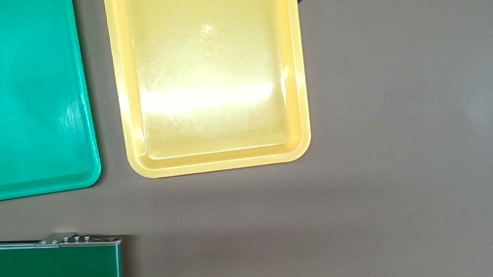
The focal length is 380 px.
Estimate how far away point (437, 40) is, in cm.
54.8
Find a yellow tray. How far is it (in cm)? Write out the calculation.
Location: (204, 51)
Opposite edges: (114, 60), (301, 40)
Apparent size = √((301 - 114)² + (60 - 40)²) = 188 px
Physical size ≈ 26.3 cm
Distance from the camera = focal length · physical size / apparent size = 380 · 26.3 / 188 = 53.2 cm
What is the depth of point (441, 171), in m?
0.567
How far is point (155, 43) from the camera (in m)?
0.546
